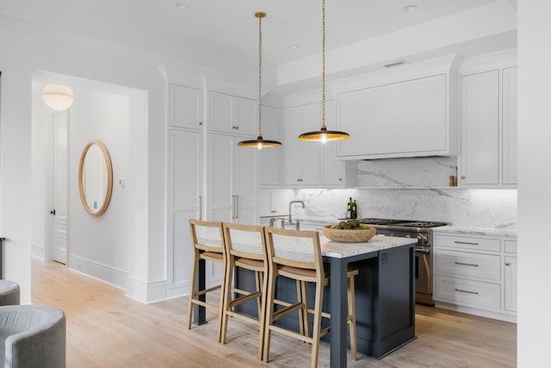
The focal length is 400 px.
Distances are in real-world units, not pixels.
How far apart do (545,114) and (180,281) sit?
403cm

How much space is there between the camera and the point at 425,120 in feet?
14.4

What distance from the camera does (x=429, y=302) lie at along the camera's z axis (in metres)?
4.21

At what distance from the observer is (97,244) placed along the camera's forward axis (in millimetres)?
5434

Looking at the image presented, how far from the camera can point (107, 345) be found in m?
3.17

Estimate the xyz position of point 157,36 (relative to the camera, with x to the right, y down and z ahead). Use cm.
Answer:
(-124, -155, 422)

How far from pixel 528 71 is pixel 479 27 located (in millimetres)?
2681

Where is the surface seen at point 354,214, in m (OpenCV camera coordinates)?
(1.07, 0.41, 5.42)

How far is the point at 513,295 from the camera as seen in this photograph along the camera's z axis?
3.72m

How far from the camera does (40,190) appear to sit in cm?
694

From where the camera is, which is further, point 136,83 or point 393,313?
point 136,83

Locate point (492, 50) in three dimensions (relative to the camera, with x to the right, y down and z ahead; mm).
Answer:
(2134, -1315, 3945)

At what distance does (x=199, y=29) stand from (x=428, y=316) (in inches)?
146

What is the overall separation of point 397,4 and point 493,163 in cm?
186

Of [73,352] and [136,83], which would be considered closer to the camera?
[73,352]

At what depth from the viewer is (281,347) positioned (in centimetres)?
311

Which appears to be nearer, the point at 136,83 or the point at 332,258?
the point at 332,258

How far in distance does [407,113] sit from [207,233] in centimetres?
264

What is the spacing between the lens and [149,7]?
365cm

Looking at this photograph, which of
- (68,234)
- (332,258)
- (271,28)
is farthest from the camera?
(68,234)

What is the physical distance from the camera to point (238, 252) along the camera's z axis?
123 inches

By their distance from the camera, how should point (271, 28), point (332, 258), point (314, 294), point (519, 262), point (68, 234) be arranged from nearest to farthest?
point (519, 262) → point (332, 258) → point (314, 294) → point (271, 28) → point (68, 234)

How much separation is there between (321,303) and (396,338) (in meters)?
0.87
